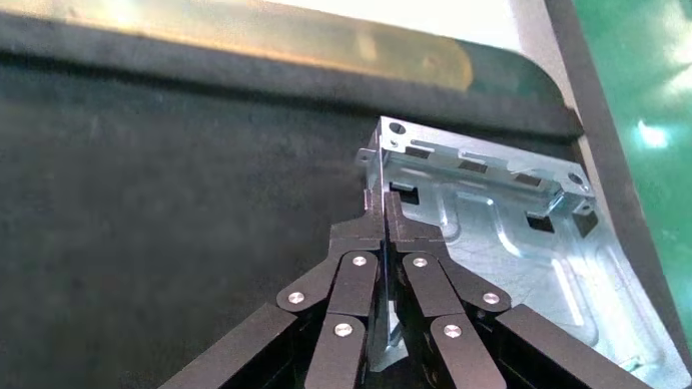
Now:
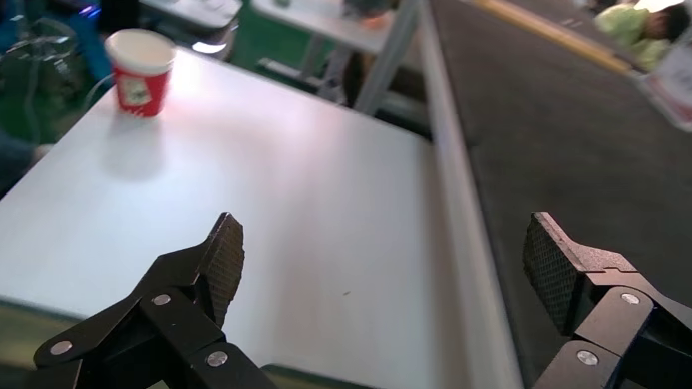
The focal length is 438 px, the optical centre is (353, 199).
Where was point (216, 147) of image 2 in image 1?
out of view
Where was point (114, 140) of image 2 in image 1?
out of view
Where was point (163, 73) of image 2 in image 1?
out of view
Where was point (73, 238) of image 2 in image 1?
out of view
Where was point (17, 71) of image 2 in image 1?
out of view
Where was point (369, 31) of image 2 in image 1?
out of view
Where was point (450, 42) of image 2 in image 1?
out of view
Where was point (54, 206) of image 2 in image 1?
out of view
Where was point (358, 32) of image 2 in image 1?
out of view
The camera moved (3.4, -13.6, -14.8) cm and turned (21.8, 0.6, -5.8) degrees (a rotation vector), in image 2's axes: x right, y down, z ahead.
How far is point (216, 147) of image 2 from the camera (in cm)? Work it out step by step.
In image 1: out of view, so can't triangulate
Depth by eye ≈ 67.4 cm
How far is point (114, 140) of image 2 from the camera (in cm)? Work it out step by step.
In image 1: out of view, so can't triangulate
Depth by eye ≈ 61.4 cm
